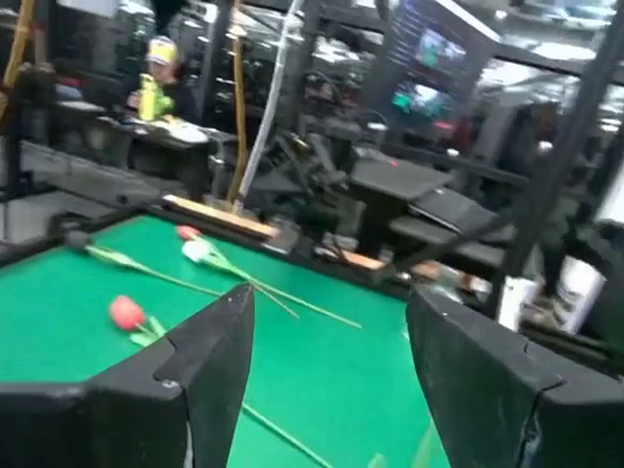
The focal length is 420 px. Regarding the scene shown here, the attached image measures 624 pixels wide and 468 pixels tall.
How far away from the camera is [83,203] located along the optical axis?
3072mm

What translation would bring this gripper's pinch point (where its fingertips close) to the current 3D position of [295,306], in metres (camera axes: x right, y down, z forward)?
(-0.033, 0.104, 0.615)

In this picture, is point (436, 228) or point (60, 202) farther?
point (60, 202)

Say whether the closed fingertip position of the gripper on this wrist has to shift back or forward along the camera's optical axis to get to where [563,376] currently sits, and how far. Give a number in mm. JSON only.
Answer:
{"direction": "back", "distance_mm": 45}

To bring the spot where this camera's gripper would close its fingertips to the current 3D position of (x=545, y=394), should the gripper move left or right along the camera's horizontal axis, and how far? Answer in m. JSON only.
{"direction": "right", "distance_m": 0.028}

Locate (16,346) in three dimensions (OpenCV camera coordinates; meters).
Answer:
(-0.341, 0.129, 0.461)

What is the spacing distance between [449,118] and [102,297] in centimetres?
118.8

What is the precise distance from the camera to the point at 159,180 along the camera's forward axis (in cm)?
285.9

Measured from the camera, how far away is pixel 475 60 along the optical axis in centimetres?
131.0

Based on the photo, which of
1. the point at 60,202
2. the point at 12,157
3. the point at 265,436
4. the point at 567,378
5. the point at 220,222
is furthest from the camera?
the point at 60,202

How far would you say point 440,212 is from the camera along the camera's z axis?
1221 millimetres

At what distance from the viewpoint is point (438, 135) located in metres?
1.404

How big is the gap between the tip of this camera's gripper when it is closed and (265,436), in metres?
0.388

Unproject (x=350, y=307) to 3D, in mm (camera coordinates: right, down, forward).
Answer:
(69, 134, 771)

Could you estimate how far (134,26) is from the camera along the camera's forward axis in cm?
336.6

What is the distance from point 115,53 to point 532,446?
4.067 metres

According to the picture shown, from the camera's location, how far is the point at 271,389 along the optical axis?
51.1 cm

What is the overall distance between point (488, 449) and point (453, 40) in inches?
50.53

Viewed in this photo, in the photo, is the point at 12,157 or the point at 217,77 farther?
the point at 217,77

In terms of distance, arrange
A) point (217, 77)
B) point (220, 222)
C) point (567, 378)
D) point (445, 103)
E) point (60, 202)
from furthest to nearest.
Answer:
point (217, 77)
point (60, 202)
point (445, 103)
point (220, 222)
point (567, 378)

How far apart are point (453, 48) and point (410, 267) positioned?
72.3 cm

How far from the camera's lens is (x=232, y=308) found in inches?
3.61

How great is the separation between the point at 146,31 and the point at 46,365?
361.6 centimetres

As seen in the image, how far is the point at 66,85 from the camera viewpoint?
2352 mm

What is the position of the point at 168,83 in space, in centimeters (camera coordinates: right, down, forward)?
(-97.8, -102.0, 281.0)

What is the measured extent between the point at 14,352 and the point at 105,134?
198.5 cm

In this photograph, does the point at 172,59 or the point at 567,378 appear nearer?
the point at 567,378
